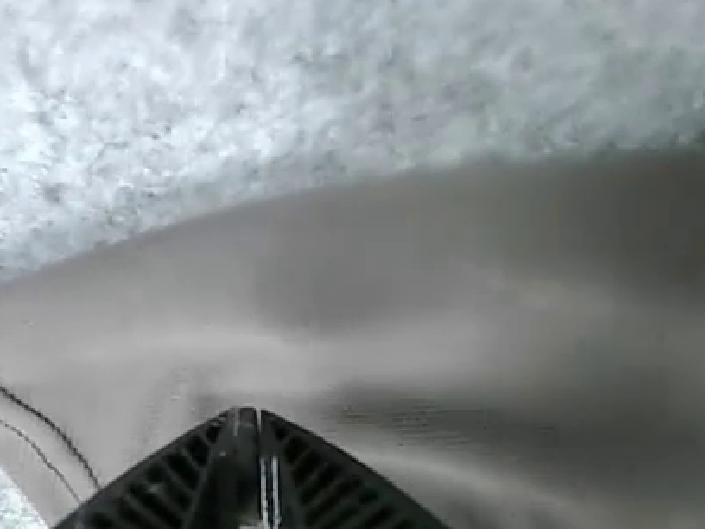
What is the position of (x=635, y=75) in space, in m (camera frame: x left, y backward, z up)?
(-0.048, -0.140, 0.032)

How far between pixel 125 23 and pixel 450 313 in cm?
7.6

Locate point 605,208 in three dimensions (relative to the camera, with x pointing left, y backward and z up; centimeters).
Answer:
(-4.3, -14.0, 0.9)

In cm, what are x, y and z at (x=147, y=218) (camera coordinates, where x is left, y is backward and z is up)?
(3.8, -14.3, 0.8)

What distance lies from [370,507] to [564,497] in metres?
0.076

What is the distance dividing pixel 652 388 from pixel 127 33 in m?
0.115

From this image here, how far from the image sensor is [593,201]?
5.49 inches

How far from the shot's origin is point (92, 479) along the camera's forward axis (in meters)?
0.160

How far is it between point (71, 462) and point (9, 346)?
0.096ft

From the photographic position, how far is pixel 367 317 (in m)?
0.146

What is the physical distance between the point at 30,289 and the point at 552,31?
102 mm

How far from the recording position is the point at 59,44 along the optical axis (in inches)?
5.06

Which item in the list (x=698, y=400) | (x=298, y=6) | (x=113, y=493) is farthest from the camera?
(x=698, y=400)

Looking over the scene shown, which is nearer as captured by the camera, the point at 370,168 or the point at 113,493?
the point at 113,493

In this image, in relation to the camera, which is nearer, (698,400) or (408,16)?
(408,16)

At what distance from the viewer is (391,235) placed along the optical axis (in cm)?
14.1

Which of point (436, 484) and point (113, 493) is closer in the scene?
point (113, 493)

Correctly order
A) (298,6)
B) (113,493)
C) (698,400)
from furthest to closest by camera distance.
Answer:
(698,400) → (298,6) → (113,493)

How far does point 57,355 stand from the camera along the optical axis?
0.145 metres

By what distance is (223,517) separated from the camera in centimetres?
11.6

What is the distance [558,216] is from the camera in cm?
14.0

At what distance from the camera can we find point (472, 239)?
0.141 metres
